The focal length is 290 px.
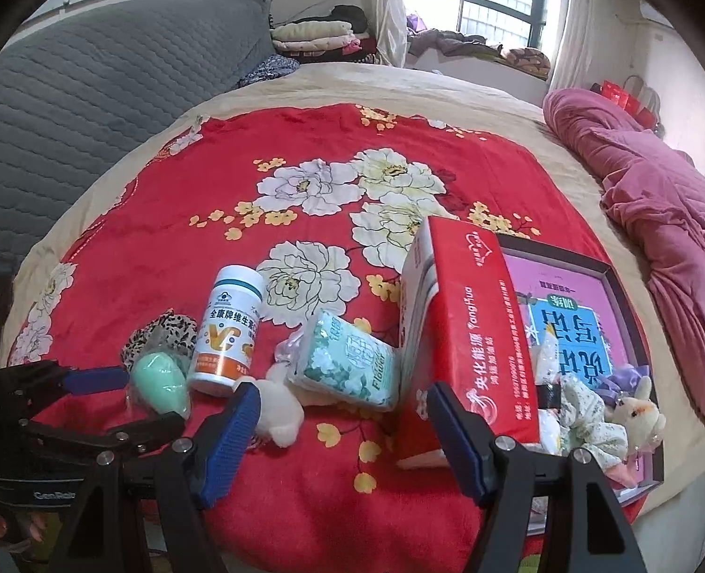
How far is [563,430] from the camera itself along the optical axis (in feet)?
0.53

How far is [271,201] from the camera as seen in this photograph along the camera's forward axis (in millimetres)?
383

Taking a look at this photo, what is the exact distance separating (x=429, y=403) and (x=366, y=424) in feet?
0.34

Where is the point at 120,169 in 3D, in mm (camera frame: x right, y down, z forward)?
(-589, -317, 514)

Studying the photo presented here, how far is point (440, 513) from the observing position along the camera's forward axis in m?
0.15

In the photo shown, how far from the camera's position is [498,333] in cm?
16.2

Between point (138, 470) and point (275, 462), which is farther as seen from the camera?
point (275, 462)

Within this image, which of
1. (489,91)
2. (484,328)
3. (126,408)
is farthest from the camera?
(489,91)

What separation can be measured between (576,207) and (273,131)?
669mm

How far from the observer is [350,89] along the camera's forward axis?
0.86 meters

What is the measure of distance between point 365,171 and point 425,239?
0.873ft

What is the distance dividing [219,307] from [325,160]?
339 mm

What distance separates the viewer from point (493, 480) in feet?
0.21

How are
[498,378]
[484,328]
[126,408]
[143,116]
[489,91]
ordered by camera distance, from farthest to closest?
[489,91] > [143,116] > [126,408] > [484,328] > [498,378]

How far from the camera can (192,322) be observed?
0.23 meters

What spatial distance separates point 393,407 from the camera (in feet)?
0.64

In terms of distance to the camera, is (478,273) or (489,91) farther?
(489,91)

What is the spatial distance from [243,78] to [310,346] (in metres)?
1.48

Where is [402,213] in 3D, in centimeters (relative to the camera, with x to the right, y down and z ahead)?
(6.5, -9.6, 36.5)

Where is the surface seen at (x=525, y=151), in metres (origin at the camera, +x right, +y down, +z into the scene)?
(0.421, -0.338, 0.557)

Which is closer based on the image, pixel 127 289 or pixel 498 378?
pixel 498 378

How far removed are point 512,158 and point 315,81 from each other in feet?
2.86

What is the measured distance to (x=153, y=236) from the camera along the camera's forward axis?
0.33 meters
